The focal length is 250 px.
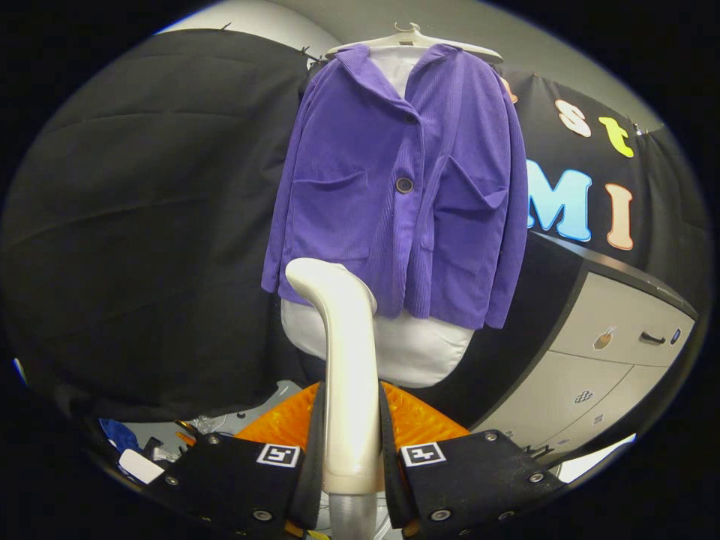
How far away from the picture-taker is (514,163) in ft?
0.882

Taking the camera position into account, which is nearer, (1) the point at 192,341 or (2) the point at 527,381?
(2) the point at 527,381

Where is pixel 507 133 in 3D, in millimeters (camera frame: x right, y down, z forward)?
(213, -228, 252)

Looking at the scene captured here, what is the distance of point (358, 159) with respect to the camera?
0.321 m

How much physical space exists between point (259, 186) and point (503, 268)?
0.864 meters

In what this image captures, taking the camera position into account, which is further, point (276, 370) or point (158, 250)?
point (276, 370)

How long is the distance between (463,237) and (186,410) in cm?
129.7

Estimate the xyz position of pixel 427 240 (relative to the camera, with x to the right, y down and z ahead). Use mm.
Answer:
(79, -40, 279)

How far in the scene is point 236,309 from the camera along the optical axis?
873 mm

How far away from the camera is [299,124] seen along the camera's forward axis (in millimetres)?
345

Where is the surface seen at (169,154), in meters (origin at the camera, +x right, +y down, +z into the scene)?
(-0.585, -0.423, 0.505)

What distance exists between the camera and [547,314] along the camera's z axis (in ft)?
0.942

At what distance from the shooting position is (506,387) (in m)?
0.335

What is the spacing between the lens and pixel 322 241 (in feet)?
1.172

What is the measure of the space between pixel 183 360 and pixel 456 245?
40.28 inches

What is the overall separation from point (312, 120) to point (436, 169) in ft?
0.750

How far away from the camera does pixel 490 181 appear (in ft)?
0.878

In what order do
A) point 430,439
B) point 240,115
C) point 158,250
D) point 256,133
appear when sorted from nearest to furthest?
1. point 430,439
2. point 158,250
3. point 240,115
4. point 256,133

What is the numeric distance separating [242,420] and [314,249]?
115.0cm

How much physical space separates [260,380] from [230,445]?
1.206 metres

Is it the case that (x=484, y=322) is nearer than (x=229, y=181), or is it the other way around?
(x=484, y=322)

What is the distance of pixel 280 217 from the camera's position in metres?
0.395

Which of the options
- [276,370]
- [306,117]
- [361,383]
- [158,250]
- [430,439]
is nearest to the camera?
[430,439]
